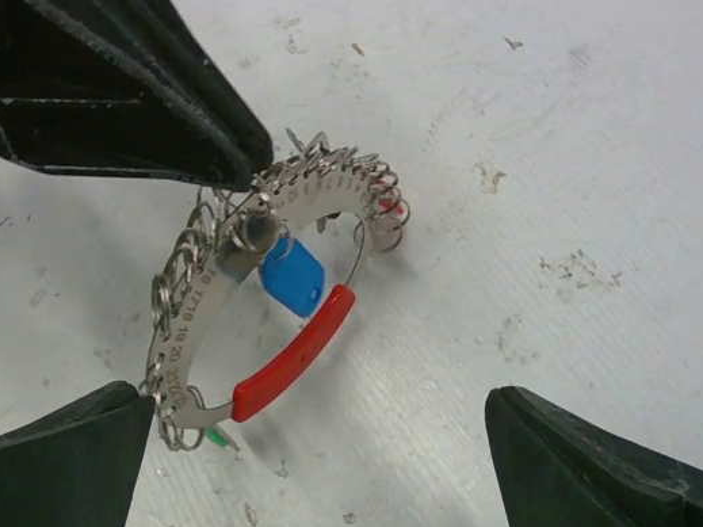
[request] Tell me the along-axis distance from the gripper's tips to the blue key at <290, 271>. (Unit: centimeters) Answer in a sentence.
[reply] Measured along the approach axis, the fingertips are short of the blue key at <290, 271> by 6.5cm.
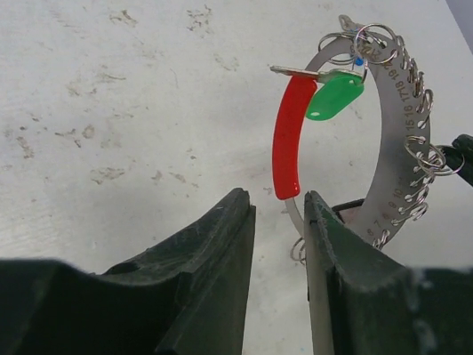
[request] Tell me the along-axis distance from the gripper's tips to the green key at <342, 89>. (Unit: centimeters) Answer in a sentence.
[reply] Measured along the approach axis, the fingertips are short of the green key at <342, 89> by 8.4cm.
